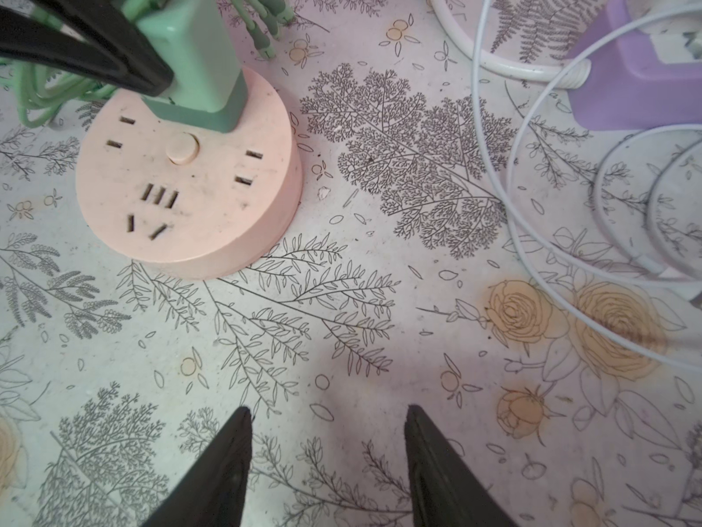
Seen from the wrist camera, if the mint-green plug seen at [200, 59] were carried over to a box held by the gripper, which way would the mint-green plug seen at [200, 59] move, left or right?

Right.

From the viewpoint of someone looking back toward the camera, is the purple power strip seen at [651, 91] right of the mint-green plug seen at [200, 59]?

No.

